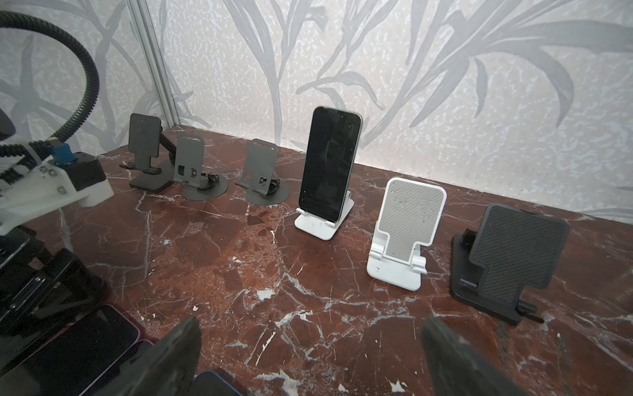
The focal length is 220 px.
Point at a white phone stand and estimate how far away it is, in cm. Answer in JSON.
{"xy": [414, 201], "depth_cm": 26.6}
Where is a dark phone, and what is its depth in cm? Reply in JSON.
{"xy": [60, 370], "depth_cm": 20.1}
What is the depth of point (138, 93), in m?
0.650
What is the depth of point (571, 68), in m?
0.360
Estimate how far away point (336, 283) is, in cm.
28.3
